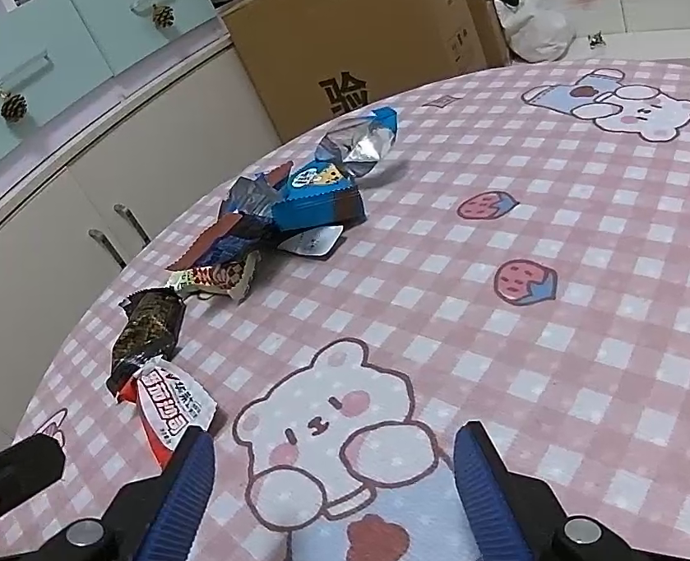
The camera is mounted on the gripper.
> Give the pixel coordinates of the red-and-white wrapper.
<172, 411>
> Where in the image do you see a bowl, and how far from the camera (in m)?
Not in view.
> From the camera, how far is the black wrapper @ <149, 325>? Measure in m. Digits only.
0.274
